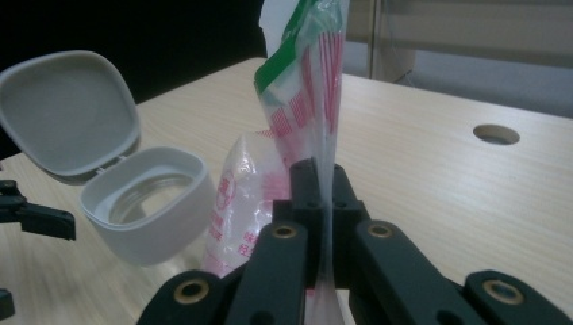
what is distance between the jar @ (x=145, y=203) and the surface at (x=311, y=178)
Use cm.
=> Around 17.6 centimeters, point to point.
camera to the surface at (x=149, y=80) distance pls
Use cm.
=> I'd say 70.4 centimeters.
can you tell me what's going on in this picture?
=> a black gripper is pinching a clear plastic bag with pink and green printing above a light wood table, with an open white container off to the left.
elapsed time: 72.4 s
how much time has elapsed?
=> 72.4 seconds have elapsed.
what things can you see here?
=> a plastic bag, a white container with an open lid, a black gripper, a wooden table
